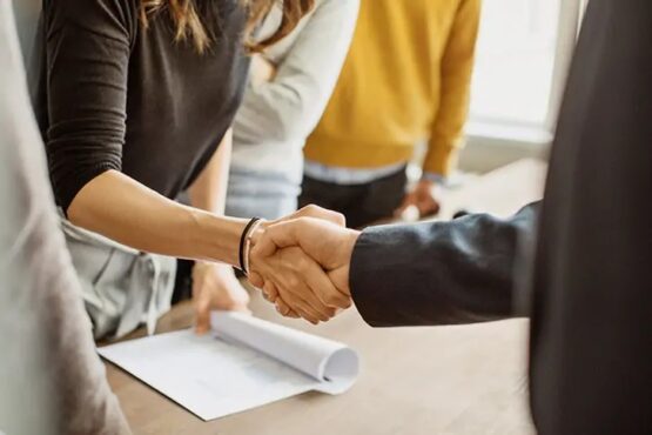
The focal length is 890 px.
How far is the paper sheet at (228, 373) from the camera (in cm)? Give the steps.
Edge pixels: (97, 349), (358, 370)
Physical span ≈ 27.7 cm
Apparent span = sqrt((358 - 97)^2 + (370 - 349)^2) = 262 px
Distance from the camera = focal length * physical span / apparent span = 890 * 27.7 / 262 = 94.1 cm
